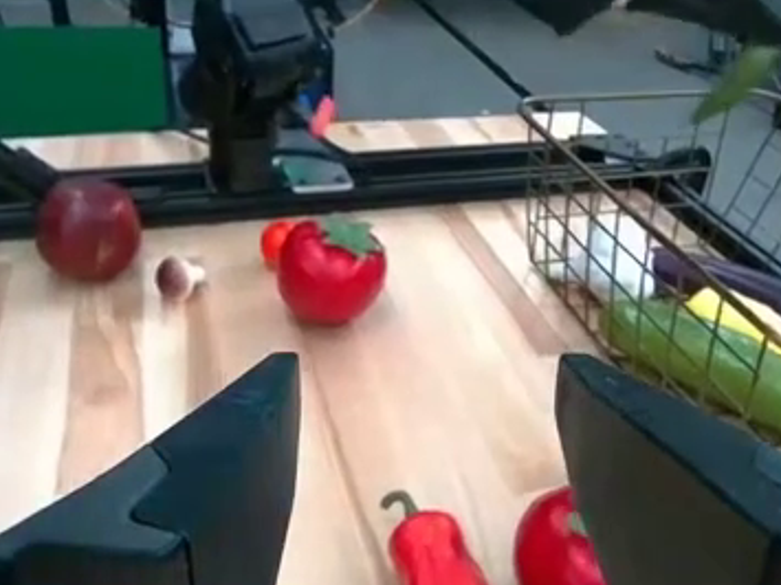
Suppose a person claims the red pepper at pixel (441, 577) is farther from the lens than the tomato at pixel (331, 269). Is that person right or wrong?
wrong
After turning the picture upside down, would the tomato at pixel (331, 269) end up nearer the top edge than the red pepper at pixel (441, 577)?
no
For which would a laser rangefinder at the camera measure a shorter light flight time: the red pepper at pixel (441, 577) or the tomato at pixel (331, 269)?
the red pepper
